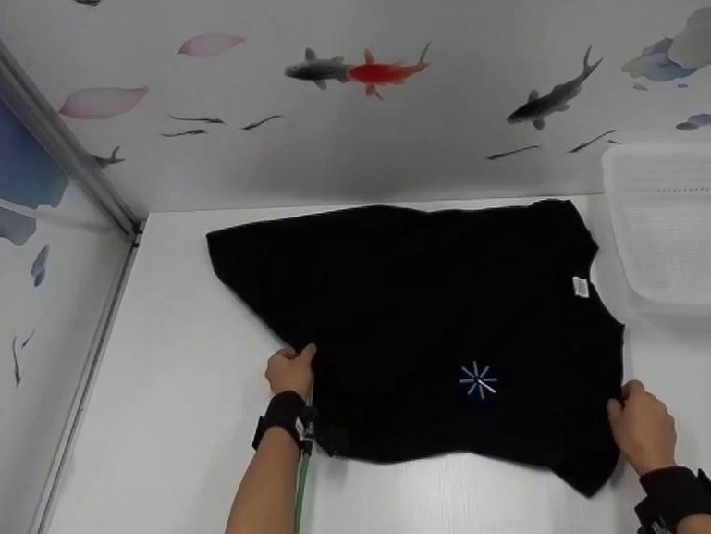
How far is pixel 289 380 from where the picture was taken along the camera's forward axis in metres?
0.614

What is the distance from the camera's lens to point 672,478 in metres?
0.491

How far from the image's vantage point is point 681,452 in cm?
60.3

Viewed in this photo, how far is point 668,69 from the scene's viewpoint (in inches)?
25.21

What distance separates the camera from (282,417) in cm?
54.5

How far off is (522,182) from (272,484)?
59.7cm

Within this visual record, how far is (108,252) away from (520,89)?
74.8 cm

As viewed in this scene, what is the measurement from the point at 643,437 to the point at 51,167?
87.9cm

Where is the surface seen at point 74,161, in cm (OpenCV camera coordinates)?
(-45.1, -16.9, 78.5)

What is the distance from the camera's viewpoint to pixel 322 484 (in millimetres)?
632

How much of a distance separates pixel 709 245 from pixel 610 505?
41.5 centimetres

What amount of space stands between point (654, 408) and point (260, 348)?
0.514 meters

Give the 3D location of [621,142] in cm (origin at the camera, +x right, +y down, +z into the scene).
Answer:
(39.4, -18.5, 73.6)

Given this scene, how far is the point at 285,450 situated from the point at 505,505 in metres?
0.287

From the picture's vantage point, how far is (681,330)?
27.10 inches

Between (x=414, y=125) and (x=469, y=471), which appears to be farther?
(x=414, y=125)

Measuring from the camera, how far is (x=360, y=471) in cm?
63.5

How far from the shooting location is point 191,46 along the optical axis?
2.081 feet

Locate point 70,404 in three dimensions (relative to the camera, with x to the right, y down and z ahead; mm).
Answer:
(-455, 218, 773)
